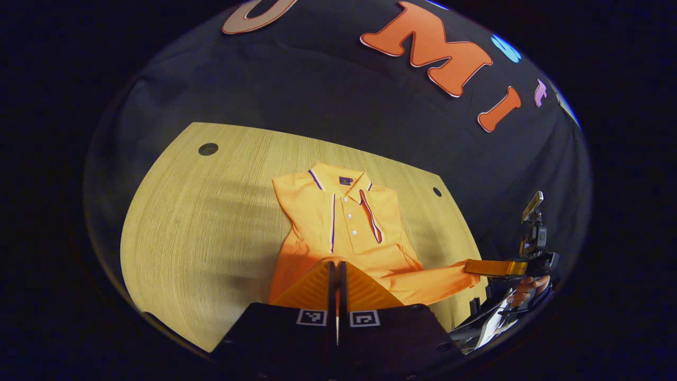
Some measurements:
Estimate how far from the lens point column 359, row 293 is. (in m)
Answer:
Estimated at 0.094 m.
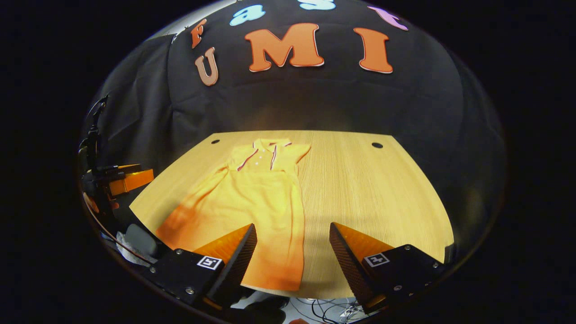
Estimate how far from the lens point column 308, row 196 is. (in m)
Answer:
Estimated at 0.336 m.
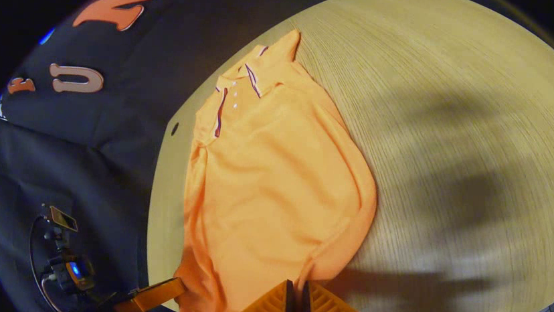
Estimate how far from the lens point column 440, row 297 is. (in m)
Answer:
Estimated at 0.083 m.
